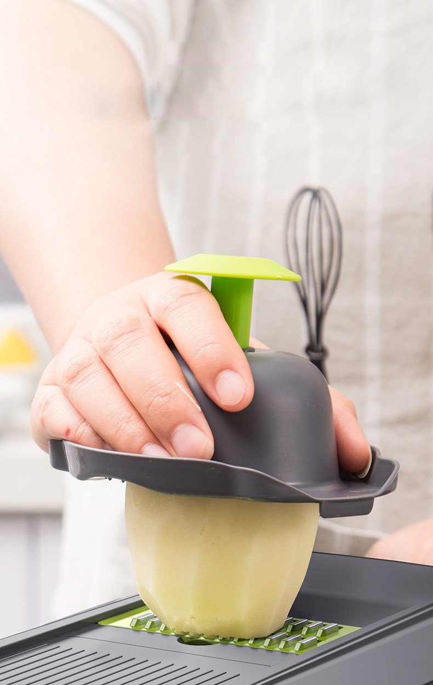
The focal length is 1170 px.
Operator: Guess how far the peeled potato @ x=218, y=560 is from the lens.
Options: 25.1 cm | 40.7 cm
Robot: 40.7 cm
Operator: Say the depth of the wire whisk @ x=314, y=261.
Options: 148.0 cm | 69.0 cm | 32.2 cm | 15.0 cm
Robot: 69.0 cm
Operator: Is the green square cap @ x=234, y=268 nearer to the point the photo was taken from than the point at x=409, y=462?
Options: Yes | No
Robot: Yes
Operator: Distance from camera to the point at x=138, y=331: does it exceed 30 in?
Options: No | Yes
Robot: No
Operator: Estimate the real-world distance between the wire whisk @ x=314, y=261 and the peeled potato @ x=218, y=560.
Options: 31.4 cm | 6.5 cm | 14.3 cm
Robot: 31.4 cm
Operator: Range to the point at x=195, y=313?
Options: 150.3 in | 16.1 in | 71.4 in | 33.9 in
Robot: 16.1 in
